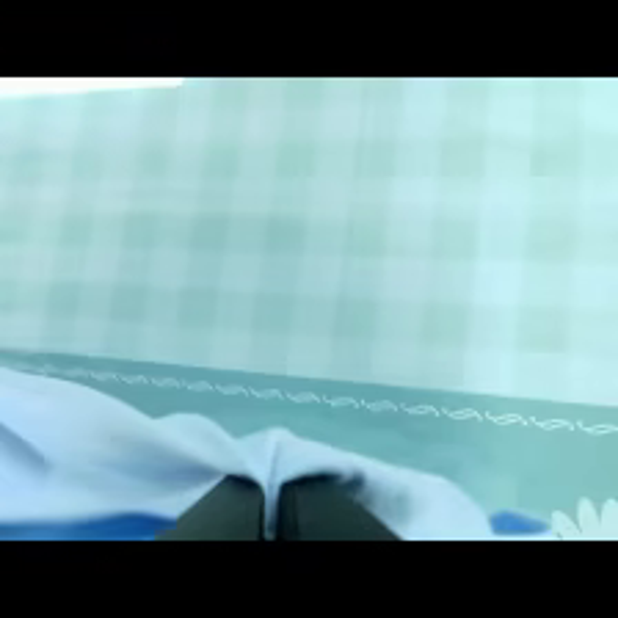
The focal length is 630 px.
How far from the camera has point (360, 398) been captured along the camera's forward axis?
1.877 feet

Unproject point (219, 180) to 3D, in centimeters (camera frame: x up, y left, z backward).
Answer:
(16.8, 5.1, -65.3)

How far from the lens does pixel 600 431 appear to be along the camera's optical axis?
51.3 centimetres

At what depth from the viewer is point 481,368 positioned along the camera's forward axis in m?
0.55

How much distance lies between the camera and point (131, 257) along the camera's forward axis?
26.32 inches

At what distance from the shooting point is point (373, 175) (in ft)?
1.99

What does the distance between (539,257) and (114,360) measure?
1.366 ft

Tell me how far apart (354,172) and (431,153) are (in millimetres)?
73

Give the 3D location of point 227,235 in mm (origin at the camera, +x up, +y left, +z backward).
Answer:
(109, 41, -639)

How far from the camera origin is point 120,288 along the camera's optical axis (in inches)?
26.19

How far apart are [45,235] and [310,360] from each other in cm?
33.7

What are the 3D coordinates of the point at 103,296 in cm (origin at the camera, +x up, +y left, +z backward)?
(5.0, 17.4, -66.9)

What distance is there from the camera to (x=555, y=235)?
0.55 metres

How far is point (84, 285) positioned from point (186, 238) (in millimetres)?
124

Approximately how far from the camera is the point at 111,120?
0.70m

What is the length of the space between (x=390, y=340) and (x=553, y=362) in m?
0.14

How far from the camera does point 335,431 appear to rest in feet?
1.88

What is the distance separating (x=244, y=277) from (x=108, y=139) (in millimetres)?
232
